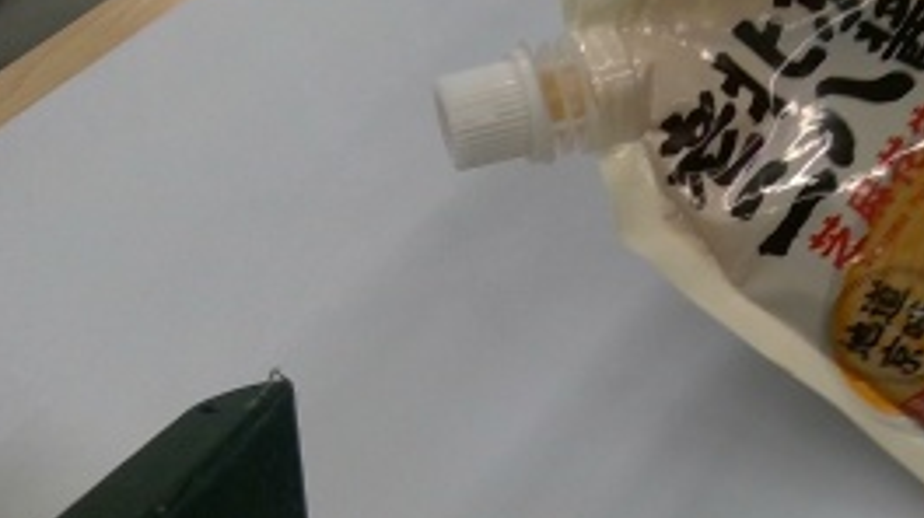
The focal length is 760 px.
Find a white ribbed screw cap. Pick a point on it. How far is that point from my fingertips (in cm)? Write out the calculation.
Where the fingertips would meet: at (607, 421), depth ≈ 11.4 cm
White ribbed screw cap: at (488, 99), depth ≈ 13.9 cm
Ahead = object depth − fingertip depth = 13.9 − 11.4 = 2.5 cm
Right of the fingertips ≈ -2.0 cm
Down from the fingertips ≈ -5.7 cm
Distance = √(ahead² + right² + down²) = √(2.5² + (-2.0)² + (-5.7)²) = 6.5 cm
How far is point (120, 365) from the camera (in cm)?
23.7
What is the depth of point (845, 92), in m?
0.144
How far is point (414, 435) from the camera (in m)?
0.206
